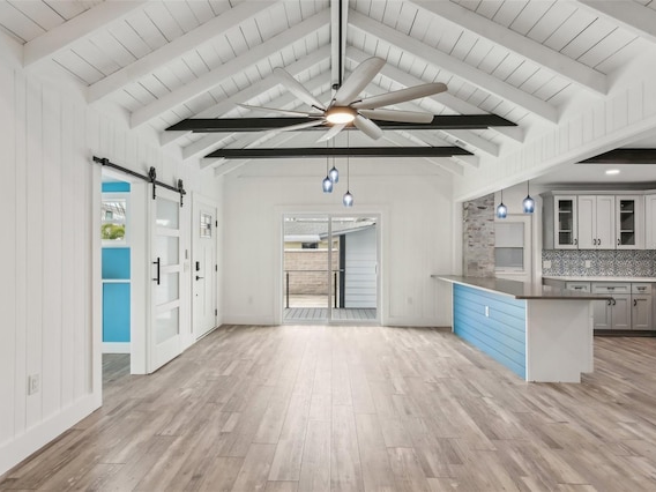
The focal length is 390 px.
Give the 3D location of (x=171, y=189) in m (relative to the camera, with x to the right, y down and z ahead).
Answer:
(-1.97, -0.70, 4.89)

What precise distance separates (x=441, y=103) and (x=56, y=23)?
3.78 meters

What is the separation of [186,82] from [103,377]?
3.25 m

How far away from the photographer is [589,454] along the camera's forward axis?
266cm

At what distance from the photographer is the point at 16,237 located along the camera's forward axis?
2508mm

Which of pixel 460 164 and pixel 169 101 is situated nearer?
pixel 169 101

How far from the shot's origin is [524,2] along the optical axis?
2896 millimetres

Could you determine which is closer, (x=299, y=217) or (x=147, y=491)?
(x=147, y=491)

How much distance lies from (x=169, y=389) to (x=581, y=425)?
3614 millimetres

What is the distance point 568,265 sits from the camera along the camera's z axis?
718 centimetres

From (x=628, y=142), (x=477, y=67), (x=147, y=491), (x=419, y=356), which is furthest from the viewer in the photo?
(x=419, y=356)

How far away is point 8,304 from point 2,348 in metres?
0.27

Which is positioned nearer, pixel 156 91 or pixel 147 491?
pixel 147 491

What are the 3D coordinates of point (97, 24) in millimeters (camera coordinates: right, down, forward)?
(-1529, -1467, 2566)

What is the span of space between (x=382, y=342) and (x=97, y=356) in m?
3.82

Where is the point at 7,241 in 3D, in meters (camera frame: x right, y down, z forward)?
(-2.02, -0.03, 2.43)

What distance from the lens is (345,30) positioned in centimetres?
386

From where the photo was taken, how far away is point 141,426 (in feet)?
9.87

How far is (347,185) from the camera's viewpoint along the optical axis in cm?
720

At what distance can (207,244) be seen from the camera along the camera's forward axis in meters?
6.44

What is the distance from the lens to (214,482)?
2272 millimetres

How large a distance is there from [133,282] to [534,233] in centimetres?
662

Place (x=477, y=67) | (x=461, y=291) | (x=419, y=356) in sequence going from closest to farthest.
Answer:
(x=477, y=67)
(x=419, y=356)
(x=461, y=291)
